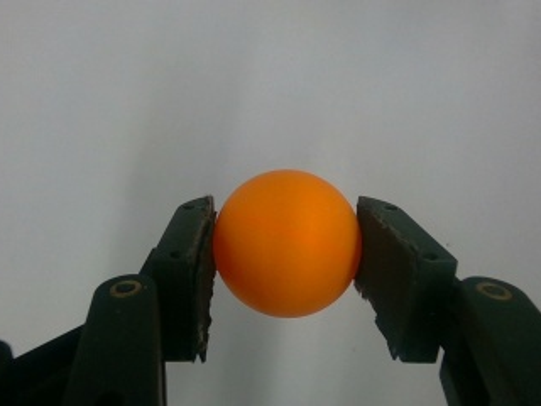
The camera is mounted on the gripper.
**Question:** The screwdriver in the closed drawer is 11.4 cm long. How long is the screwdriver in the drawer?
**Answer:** 11.4 cm

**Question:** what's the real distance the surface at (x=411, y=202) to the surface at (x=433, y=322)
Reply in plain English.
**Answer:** Looks like 145 millimeters.

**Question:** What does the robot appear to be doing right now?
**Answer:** It is holding a small round ball between its two gripper fingers.

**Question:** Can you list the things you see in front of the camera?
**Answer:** An orange ball, two dark gripper fingers and a plain pale surface.

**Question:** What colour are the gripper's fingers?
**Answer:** Black or very dark grey.

